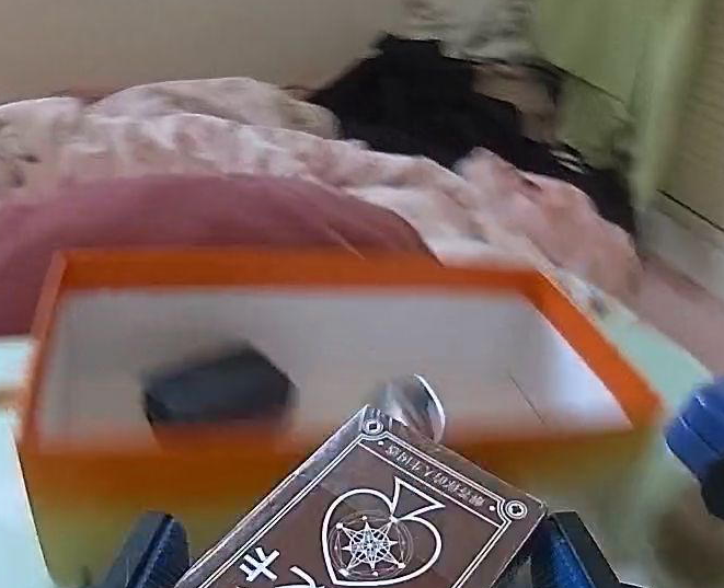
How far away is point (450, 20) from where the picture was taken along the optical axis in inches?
53.19

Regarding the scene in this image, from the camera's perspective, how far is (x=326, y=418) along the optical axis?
0.304 m

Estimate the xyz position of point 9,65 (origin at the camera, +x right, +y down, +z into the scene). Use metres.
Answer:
(-0.686, -0.466, 1.149)

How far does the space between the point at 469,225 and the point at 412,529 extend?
0.630m

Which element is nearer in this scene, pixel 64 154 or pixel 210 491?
pixel 210 491

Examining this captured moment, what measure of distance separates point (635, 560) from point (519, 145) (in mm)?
992

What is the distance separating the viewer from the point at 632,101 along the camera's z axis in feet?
3.599

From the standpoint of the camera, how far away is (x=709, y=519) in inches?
9.87

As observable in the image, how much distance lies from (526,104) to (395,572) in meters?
1.314

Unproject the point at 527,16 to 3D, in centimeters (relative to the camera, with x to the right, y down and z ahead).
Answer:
(34.3, -58.4, 130.3)

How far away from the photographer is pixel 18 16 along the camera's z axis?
1.112 m

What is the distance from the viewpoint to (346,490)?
111 millimetres

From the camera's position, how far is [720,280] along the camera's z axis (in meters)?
1.062

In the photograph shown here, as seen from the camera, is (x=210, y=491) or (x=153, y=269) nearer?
(x=210, y=491)

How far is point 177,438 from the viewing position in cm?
19.8

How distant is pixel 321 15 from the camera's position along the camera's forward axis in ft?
4.386

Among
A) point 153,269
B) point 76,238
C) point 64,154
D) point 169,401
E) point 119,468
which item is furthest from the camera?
point 64,154

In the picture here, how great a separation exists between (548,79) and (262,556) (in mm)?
1377

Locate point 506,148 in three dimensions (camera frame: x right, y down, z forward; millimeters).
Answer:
(252, -258, 1150)

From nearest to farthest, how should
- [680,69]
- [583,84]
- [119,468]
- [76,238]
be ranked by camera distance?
[119,468] → [76,238] → [680,69] → [583,84]

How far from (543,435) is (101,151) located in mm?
606

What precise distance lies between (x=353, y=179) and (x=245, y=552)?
2.239 ft

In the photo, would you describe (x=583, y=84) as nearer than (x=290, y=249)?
No
